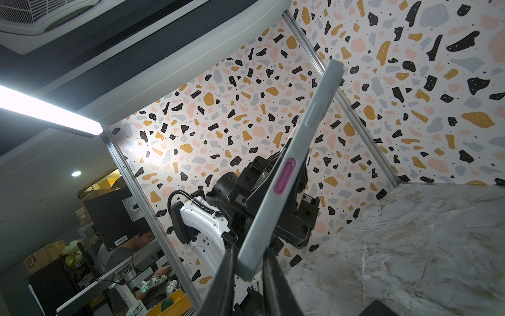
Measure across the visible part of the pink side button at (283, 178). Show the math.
Real span ≈ 2.1 cm
Endpoints: (276, 194), (293, 158)
Span in the image = sqrt((293 - 276)^2 + (194 - 158)^2) = 40 px
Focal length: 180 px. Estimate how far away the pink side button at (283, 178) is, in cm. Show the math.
Distance = focal length * real span / span in the image = 180 * 2.1 / 40 = 9.4 cm
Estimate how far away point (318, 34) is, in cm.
81.6
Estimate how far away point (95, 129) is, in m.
0.706
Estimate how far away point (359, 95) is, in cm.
78.6
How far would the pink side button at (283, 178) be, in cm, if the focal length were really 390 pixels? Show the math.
Distance = focal length * real span / span in the image = 390 * 2.1 / 40 = 20.5 cm
